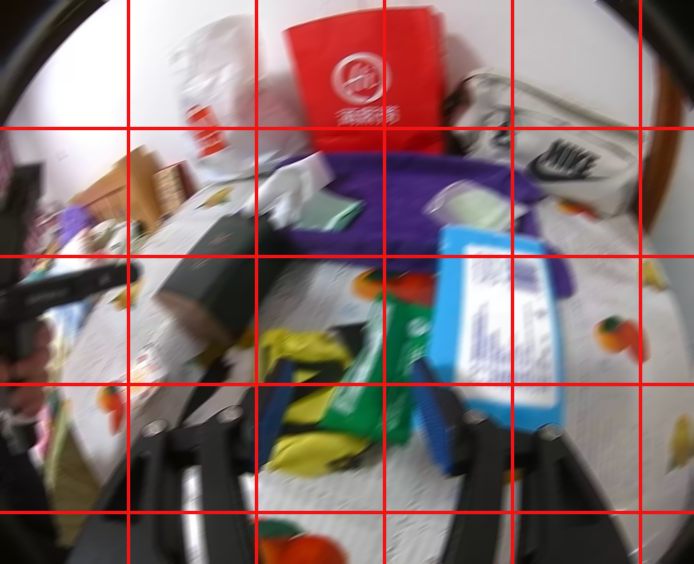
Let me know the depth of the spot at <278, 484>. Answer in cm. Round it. 15
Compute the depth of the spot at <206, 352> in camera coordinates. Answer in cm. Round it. 23
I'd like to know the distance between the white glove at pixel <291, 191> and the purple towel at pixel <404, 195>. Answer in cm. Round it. 15
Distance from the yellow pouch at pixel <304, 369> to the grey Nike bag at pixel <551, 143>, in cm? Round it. 42
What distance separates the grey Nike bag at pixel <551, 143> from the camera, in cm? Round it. 25
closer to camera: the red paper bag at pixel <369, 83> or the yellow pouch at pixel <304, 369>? yellow pouch
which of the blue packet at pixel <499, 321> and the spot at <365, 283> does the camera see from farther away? spot at <365, 283>
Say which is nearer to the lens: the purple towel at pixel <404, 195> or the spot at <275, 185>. spot at <275, 185>
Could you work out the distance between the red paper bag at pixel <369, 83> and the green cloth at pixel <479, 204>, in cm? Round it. 25
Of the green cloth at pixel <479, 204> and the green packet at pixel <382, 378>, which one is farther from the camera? green cloth
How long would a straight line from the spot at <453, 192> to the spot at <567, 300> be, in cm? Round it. 18
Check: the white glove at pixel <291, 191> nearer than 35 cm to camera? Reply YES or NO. YES.
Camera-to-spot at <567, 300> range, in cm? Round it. 20
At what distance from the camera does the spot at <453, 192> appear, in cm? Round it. 28
